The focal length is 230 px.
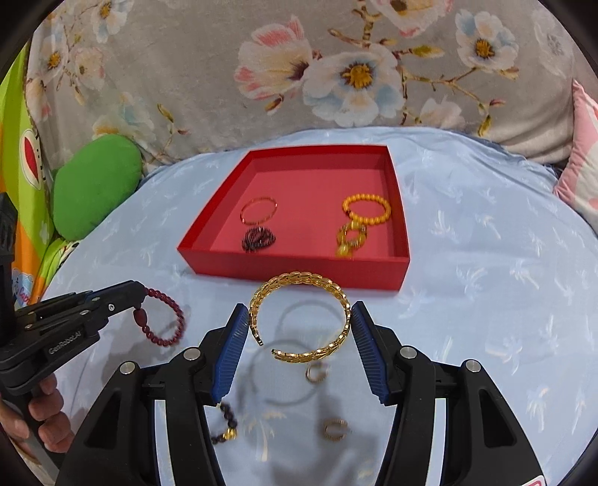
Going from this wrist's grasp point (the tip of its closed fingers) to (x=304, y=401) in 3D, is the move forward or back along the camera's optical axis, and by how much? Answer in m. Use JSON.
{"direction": "forward", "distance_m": 0.026}

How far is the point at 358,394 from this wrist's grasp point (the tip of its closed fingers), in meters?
0.090

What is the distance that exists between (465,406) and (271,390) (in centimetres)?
15.5

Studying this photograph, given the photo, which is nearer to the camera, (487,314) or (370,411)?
(370,411)

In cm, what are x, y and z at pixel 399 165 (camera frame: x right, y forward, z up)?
(17.0, 35.3, 14.8)

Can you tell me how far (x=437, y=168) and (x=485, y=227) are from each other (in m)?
0.139

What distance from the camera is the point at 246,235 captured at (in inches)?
11.30

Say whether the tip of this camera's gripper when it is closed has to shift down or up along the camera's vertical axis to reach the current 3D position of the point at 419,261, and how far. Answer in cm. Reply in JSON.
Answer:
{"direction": "up", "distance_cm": 2.6}

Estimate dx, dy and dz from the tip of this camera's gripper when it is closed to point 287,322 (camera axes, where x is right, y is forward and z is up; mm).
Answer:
(-13, 77, -29)

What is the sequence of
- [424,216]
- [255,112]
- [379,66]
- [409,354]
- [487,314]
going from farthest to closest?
[255,112] → [379,66] → [424,216] → [487,314] → [409,354]

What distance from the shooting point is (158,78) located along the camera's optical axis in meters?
0.357

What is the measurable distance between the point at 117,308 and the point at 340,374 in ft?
0.594

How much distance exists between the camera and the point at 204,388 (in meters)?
0.062

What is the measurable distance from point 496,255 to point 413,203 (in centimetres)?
14.1

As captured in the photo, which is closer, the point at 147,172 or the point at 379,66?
the point at 379,66

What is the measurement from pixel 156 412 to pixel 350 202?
34.4 centimetres

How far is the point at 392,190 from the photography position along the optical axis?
0.276 meters

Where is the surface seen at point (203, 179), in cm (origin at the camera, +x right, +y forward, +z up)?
(-19.7, 42.5, 14.6)

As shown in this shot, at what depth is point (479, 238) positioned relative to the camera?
0.235 metres

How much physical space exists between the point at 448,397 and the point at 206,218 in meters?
0.302

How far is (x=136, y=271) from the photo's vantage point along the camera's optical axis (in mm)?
286

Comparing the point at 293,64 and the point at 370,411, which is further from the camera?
the point at 293,64

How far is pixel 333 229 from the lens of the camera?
284 millimetres

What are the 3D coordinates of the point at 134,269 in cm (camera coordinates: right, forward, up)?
(-25.6, 29.0, -2.8)

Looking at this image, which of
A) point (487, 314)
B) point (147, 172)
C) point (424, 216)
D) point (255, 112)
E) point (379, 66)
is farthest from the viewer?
point (147, 172)

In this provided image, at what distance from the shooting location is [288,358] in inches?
4.66

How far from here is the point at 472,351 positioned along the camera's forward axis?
15.0cm
